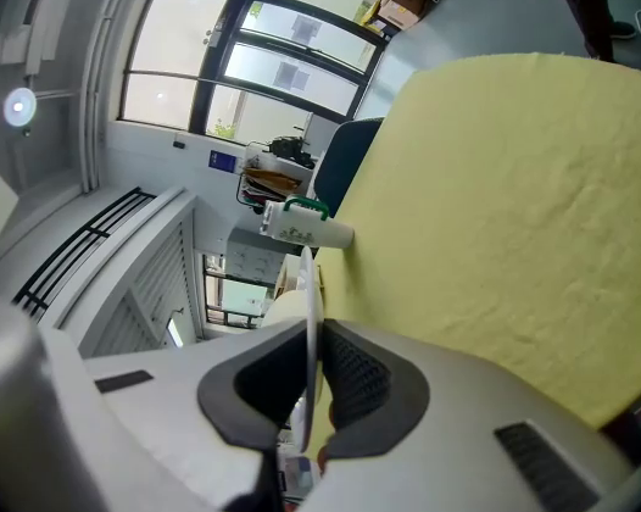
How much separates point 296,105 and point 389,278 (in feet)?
10.76

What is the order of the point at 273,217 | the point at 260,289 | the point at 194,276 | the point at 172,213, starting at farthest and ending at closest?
the point at 260,289 → the point at 194,276 → the point at 172,213 → the point at 273,217

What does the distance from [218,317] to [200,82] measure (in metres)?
6.49

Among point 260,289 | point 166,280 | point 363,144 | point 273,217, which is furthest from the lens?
point 260,289

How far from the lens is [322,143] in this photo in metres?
2.43

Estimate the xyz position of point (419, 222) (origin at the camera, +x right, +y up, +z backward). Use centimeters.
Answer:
(16.6, 5.3, -28.1)

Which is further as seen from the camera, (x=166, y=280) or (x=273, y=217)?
(x=166, y=280)

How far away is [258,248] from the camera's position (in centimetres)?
331.1

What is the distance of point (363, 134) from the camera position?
518 mm

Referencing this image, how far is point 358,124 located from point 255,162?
7.998ft

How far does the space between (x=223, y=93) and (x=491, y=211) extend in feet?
12.23

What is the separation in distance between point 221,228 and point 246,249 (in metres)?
0.76

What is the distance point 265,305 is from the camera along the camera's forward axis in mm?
5009

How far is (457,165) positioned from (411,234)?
5.29 inches

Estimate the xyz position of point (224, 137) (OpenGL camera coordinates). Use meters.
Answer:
(-1.698, 2.040, -2.619)

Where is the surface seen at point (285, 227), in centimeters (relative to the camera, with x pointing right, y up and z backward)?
(-8.2, 6.6, -42.4)

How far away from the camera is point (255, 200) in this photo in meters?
2.73

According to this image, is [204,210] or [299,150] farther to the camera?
[204,210]

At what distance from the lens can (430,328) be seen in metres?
0.23

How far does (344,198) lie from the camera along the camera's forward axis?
0.60 m

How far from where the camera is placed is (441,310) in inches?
8.64

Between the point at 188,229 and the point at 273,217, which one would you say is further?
the point at 188,229

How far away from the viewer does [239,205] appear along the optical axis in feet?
10.35
